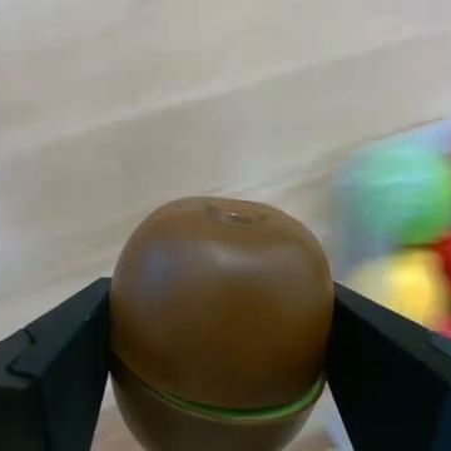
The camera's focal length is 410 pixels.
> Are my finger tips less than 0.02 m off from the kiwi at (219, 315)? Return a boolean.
false
